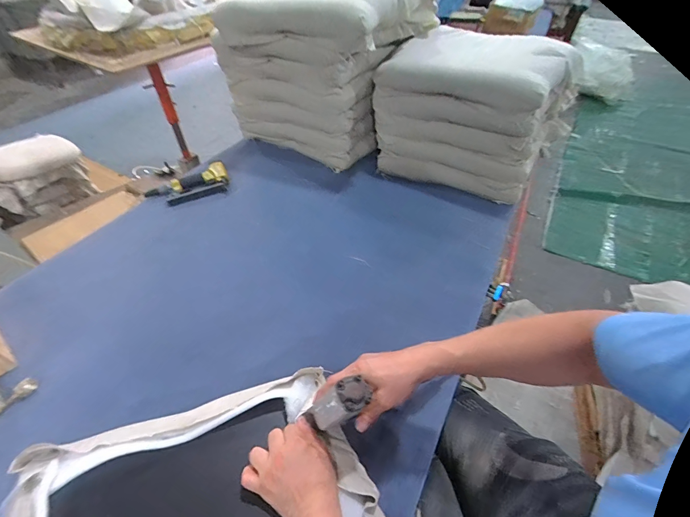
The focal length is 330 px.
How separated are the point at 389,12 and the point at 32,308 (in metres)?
1.12

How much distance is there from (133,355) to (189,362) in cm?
10.7

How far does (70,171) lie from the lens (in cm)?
179.8

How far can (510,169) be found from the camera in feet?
3.00

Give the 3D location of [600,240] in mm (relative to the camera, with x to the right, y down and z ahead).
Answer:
(1470, -102, 1896)

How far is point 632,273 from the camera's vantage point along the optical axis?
1.75m

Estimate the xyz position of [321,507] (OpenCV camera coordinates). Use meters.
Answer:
(-0.029, 0.307, 0.407)

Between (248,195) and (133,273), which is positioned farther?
(248,195)

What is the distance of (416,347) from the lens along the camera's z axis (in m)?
0.48

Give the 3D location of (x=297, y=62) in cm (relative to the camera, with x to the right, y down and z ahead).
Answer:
(-13.1, -54.4, 91.6)

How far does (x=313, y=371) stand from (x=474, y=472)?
31.7 cm

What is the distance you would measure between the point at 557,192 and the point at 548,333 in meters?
2.17

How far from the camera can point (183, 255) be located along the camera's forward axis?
2.731 feet

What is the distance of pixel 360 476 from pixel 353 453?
0.03 m

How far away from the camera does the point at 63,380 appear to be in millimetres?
621

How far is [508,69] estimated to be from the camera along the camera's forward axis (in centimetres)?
94.7

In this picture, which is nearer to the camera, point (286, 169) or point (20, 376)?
point (20, 376)

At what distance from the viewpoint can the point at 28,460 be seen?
460 millimetres

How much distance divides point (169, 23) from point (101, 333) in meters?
1.10

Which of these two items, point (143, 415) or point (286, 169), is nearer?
point (143, 415)

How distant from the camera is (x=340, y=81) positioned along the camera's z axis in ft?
3.01

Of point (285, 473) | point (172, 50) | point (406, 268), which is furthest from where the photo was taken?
point (172, 50)

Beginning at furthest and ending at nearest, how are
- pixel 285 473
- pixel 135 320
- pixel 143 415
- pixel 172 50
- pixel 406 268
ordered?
pixel 172 50 > pixel 406 268 > pixel 135 320 > pixel 143 415 > pixel 285 473
